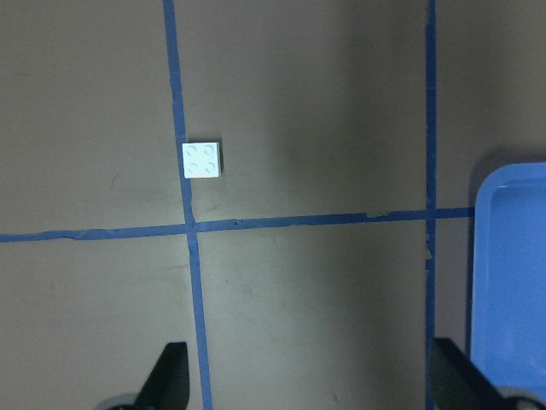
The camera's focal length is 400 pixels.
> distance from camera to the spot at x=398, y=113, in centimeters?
38 cm
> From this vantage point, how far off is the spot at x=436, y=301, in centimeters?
41 cm
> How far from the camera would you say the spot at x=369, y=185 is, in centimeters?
39 cm
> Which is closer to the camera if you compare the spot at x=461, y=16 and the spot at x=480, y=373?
the spot at x=480, y=373
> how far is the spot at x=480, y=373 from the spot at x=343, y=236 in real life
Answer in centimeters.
28 cm
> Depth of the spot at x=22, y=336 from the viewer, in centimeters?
42 cm
